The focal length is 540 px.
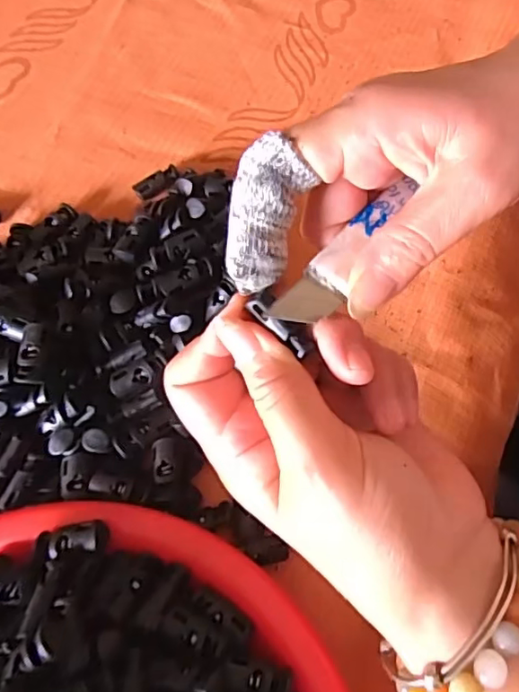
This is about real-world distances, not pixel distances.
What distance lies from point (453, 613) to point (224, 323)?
0.116 metres

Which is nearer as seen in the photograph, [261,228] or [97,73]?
[261,228]

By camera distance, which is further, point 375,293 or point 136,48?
point 136,48

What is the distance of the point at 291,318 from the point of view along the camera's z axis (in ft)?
0.591

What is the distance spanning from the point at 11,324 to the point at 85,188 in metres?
0.104

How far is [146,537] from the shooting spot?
26.3cm

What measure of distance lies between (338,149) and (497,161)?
0.051 metres

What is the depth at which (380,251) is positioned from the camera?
0.172m

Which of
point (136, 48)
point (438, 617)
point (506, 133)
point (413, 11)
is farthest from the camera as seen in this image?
point (136, 48)

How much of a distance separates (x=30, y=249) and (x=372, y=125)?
0.233 m

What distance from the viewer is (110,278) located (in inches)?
11.96

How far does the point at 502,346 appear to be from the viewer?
27.8 centimetres

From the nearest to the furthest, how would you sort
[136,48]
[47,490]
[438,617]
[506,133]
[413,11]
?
[506,133], [438,617], [47,490], [413,11], [136,48]

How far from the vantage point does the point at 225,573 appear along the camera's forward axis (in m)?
0.252

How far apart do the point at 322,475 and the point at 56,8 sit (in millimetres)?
399

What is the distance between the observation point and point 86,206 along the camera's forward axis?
344 millimetres

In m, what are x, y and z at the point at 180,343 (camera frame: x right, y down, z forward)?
(-0.033, -0.005, 0.275)

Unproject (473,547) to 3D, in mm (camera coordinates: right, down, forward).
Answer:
(74, 66, 183)

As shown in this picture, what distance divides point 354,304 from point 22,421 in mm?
185

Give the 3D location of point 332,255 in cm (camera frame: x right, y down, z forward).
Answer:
(2.7, -3.3, 18.4)

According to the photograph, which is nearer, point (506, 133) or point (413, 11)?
point (506, 133)

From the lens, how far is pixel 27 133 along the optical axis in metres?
0.368

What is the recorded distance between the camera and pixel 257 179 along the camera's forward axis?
0.566 feet
